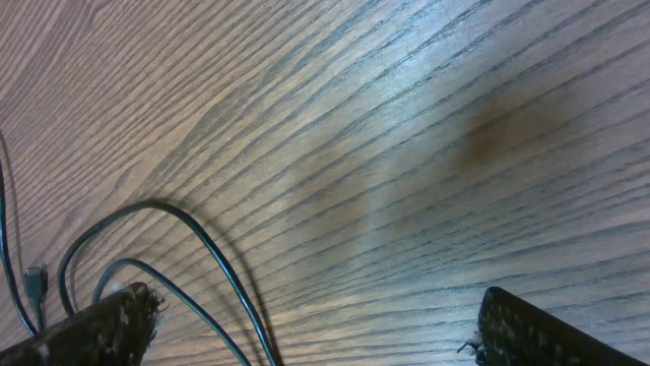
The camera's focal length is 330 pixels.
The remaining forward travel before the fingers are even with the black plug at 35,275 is 14.5 cm.
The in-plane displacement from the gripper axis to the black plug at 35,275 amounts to 24.4 cm to the left and 11.5 cm down.
